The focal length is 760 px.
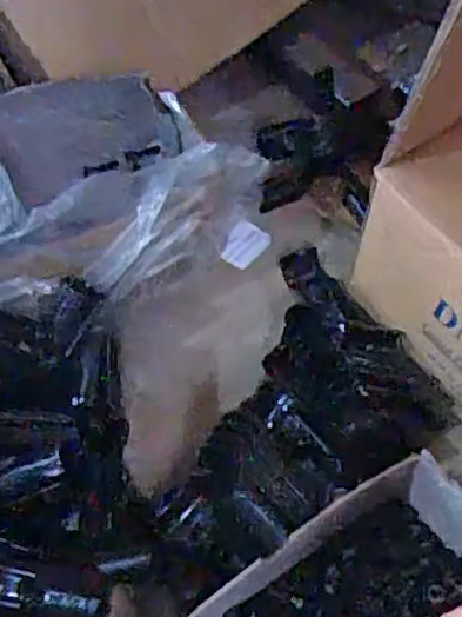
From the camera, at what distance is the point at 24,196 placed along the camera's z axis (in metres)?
0.661

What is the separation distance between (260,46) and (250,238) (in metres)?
0.197

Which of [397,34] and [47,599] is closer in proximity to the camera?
[47,599]

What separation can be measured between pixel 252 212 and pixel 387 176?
0.623 ft

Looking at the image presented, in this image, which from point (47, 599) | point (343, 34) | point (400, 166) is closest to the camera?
point (47, 599)

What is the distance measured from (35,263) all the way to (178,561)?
0.219 metres

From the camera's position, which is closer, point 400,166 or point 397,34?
point 400,166

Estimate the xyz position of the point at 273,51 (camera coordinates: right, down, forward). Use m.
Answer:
(0.039, -0.236, 0.712)

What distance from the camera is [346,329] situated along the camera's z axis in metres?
0.536

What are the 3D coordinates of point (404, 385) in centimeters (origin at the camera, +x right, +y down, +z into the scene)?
(12.1, 5.4, 52.9)

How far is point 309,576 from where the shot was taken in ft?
1.469

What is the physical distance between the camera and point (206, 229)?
0.550m

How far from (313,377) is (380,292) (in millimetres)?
75

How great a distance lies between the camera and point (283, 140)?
660 millimetres

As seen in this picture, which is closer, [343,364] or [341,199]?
[343,364]

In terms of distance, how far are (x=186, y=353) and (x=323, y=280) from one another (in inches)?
4.83

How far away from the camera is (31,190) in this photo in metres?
0.658

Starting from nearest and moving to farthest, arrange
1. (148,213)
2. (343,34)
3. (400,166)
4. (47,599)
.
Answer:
(47,599) < (400,166) < (148,213) < (343,34)

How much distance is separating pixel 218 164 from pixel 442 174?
0.518ft

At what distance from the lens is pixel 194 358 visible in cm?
57.8

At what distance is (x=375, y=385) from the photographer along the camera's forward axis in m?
0.530

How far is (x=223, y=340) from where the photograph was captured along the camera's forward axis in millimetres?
584

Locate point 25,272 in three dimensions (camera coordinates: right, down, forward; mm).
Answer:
(-140, -24, 518)
